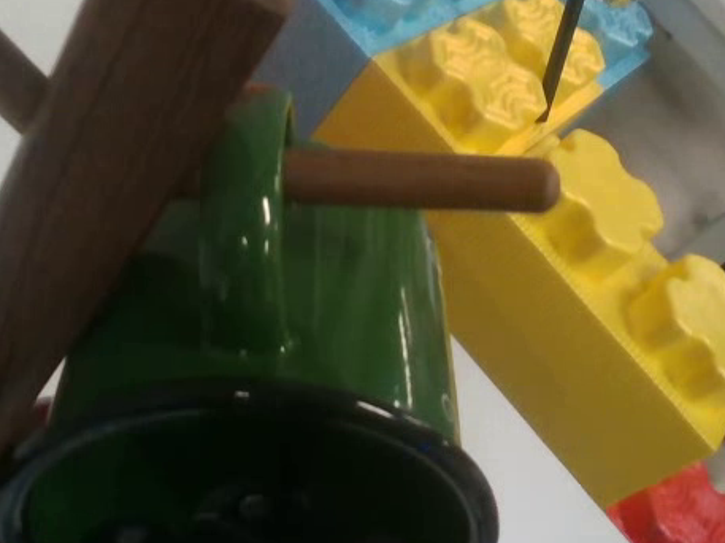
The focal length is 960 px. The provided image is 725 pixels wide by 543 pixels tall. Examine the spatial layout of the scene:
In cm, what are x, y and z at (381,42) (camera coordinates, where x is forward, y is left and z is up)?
(84.1, -1.7, 20.2)

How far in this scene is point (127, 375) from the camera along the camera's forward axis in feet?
0.51

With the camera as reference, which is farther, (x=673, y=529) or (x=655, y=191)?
(x=655, y=191)

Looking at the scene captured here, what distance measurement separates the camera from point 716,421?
80.1cm

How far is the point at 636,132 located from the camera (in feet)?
6.46

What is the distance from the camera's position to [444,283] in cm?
87.2

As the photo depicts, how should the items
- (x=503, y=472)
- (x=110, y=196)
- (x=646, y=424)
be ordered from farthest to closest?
(x=646, y=424)
(x=503, y=472)
(x=110, y=196)

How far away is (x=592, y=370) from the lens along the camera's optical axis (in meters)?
0.82

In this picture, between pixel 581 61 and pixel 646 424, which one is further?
pixel 581 61

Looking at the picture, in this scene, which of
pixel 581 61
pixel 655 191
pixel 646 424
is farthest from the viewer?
pixel 655 191

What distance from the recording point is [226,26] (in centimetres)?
12.0

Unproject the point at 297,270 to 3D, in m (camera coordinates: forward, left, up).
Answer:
(0.165, 0.011, 0.000)

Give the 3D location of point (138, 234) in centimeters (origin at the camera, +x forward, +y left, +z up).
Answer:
(15.1, 3.5, 0.6)

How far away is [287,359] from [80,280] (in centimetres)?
3.8

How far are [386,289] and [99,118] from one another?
2.47 inches

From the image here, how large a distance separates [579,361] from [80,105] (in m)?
0.74

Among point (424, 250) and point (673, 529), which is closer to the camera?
point (424, 250)

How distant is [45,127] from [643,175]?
1.85m

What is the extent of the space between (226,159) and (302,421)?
0.142 feet

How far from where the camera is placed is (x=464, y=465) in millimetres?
164

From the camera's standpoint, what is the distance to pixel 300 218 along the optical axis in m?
0.17

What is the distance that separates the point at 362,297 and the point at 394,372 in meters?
0.01

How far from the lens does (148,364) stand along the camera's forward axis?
15.6 centimetres
